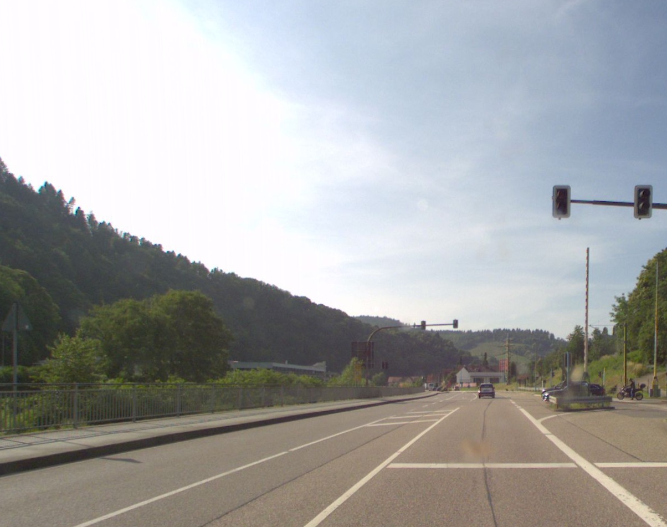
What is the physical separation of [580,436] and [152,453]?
34.2 ft

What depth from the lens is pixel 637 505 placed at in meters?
5.31

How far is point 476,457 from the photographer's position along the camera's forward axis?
9.76 metres

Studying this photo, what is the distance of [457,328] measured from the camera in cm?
4767

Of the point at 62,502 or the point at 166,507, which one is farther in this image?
the point at 62,502

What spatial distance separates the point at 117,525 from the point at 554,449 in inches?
330

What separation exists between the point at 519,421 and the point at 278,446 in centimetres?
991

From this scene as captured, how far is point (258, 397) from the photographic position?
88.2 ft

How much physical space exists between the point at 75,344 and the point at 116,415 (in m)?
56.3

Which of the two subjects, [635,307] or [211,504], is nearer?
[211,504]

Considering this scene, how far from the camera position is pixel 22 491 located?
8.46m

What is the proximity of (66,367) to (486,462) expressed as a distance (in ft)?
216

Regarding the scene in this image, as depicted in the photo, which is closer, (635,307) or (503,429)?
(503,429)

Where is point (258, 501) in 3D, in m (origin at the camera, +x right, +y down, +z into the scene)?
(-0.95, 2.99, 6.89)

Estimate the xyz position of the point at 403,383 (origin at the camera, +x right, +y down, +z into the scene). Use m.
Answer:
(10.10, 16.78, 76.50)

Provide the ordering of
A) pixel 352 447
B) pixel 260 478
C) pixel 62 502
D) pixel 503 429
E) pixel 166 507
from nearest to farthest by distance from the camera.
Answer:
1. pixel 166 507
2. pixel 62 502
3. pixel 260 478
4. pixel 352 447
5. pixel 503 429

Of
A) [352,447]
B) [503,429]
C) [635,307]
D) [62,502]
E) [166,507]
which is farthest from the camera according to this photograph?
[635,307]

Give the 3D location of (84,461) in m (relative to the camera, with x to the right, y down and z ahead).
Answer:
(-4.69, 3.84, 11.34)

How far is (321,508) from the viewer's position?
6187mm

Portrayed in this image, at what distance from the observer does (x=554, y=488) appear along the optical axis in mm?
6585

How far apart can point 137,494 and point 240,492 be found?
1468 mm

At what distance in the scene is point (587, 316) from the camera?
27125 mm

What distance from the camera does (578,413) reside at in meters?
22.5
